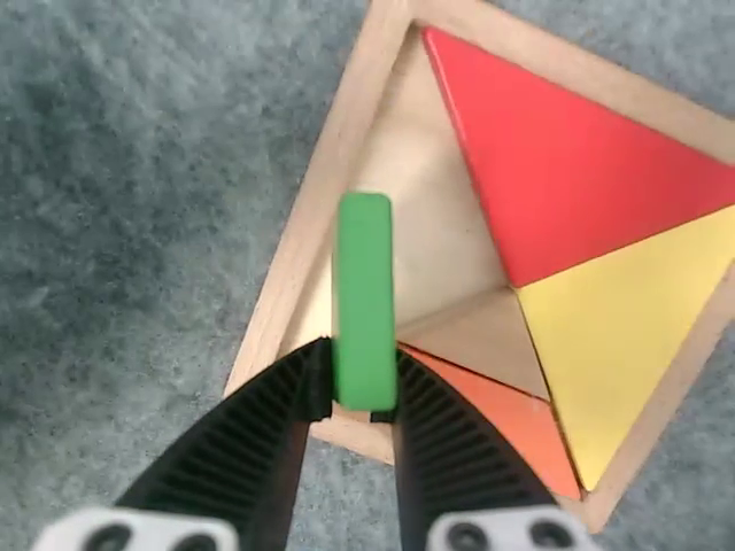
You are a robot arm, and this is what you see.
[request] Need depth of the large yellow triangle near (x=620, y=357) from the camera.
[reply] Roughly 5.6 inches.
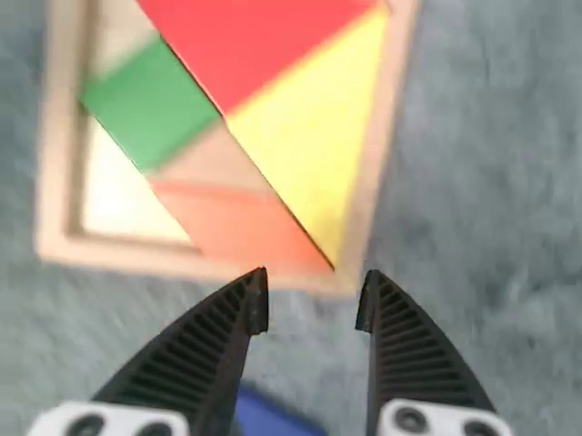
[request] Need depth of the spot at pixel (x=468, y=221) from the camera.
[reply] Roughly 6.3 inches.
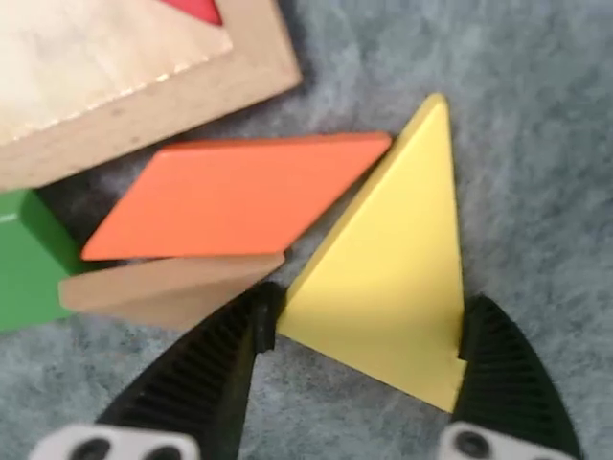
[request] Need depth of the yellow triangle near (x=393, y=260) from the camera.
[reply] Roughly 4.0 inches.
